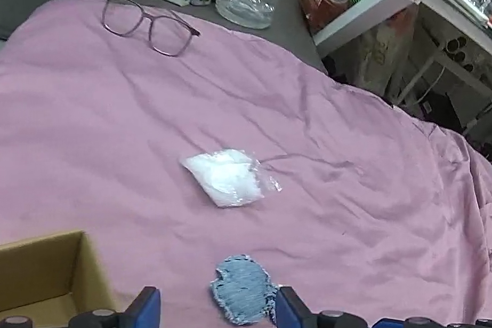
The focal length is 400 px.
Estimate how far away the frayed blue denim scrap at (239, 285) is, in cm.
34.9
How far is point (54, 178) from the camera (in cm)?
34.2
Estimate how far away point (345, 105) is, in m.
0.586
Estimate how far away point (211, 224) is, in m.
0.378
